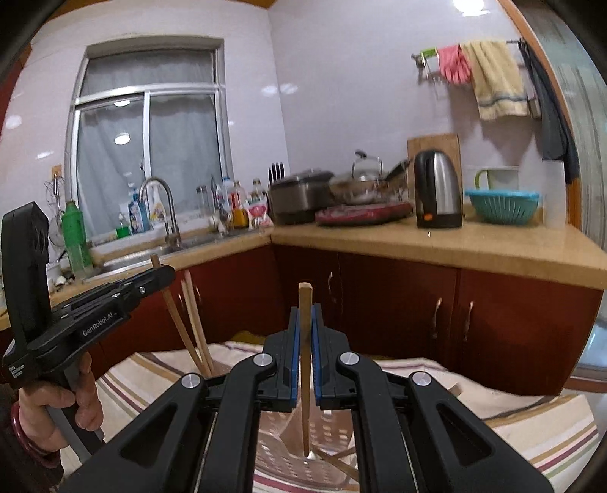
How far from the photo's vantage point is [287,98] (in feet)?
4.696

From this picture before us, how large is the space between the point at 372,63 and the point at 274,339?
1.358 meters

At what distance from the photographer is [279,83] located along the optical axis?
1443mm

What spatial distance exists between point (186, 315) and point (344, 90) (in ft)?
4.466

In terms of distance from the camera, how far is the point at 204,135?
4.480ft

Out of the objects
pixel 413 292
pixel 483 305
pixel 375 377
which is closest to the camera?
pixel 375 377

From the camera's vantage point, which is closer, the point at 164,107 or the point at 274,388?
the point at 274,388

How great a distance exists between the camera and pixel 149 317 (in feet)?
2.106

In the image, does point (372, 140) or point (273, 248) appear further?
point (372, 140)

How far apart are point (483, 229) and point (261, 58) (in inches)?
74.94

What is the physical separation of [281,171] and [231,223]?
0.405 meters

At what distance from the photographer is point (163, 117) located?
1.154 metres

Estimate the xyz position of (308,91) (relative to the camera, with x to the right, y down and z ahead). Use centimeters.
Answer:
(2.1, -109.7, 127.0)

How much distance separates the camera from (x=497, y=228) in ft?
1.619

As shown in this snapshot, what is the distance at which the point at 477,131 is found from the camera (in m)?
0.648

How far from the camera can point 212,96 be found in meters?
1.341

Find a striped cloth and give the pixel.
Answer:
(530, 432)

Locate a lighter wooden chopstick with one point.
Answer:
(305, 364)

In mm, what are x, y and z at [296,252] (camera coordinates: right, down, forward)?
(-32, -11, 834)
